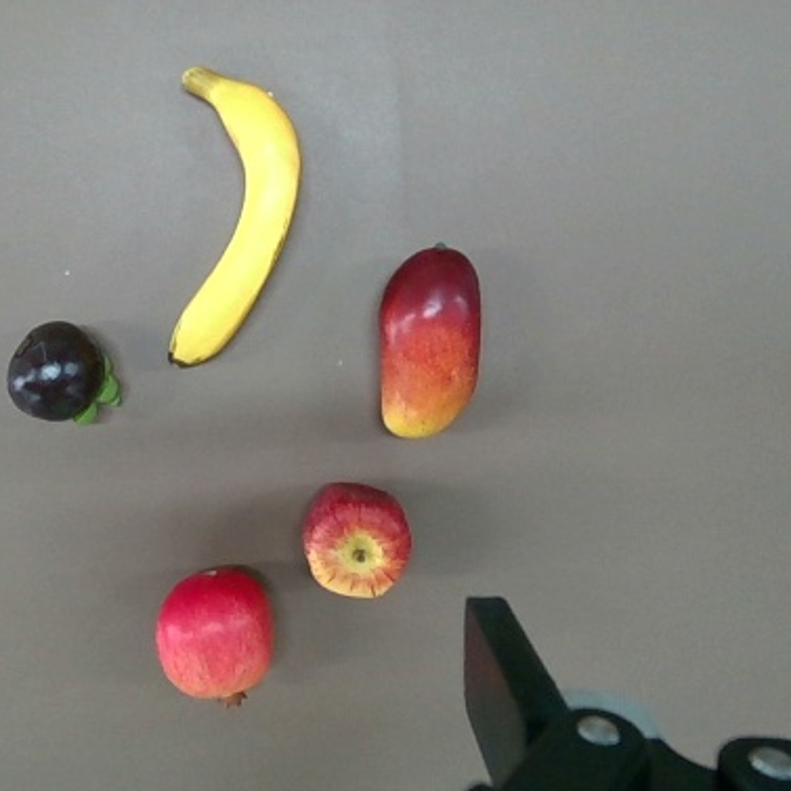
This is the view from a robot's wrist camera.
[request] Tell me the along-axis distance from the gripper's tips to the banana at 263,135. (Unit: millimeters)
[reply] ~352 mm.
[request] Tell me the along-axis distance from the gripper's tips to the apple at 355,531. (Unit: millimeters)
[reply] ~322 mm.
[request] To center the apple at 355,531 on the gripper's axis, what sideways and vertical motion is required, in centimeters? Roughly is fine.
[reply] Right 5 cm, down 10 cm.
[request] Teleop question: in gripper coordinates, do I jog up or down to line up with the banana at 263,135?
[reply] Up.
